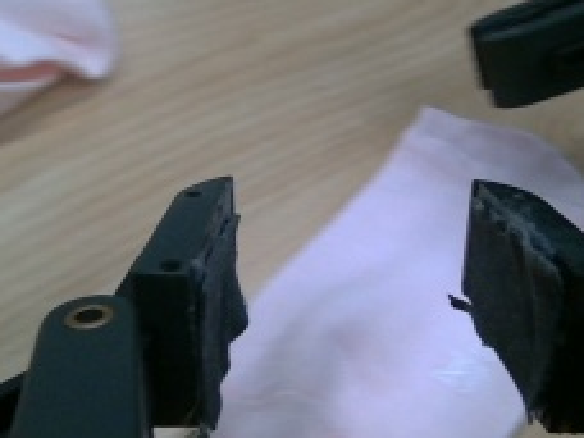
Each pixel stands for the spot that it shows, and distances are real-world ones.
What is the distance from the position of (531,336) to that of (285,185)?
0.117 metres

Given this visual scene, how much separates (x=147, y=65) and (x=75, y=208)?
81 mm

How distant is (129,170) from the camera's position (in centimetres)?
17.8

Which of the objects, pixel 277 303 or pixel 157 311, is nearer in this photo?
pixel 157 311

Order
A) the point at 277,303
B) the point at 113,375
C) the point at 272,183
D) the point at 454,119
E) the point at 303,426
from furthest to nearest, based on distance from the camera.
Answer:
the point at 454,119
the point at 272,183
the point at 277,303
the point at 303,426
the point at 113,375

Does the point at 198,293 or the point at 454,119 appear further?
the point at 454,119

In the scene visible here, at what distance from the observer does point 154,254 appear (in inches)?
3.04

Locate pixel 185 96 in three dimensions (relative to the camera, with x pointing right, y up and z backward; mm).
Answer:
(-40, 47, -211)

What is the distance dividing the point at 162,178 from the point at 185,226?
3.84 inches

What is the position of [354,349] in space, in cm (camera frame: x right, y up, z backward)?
(1.6, -3.4, -14.5)

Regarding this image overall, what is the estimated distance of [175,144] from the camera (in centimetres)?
19.1

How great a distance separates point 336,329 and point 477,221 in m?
0.060

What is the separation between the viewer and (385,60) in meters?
0.263

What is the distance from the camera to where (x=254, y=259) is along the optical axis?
0.164 metres

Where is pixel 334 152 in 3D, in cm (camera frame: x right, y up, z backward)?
(1.6, 2.5, -20.6)

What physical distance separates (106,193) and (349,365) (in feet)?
0.290

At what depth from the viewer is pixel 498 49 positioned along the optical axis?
0.556 feet

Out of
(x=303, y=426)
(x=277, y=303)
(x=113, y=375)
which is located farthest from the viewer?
(x=277, y=303)

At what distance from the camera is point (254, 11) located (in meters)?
0.268

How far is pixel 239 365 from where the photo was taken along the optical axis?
0.450ft

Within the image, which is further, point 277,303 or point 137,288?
point 277,303

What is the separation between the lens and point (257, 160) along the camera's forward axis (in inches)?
7.65
